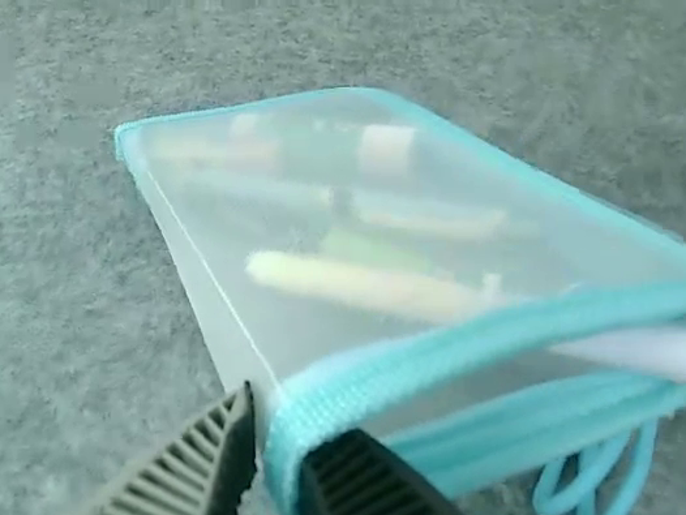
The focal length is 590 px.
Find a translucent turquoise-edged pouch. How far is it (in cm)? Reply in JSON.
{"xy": [382, 270], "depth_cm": 19.6}
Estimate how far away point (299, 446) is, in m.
0.10
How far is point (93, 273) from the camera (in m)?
0.23
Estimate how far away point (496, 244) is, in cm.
21.1
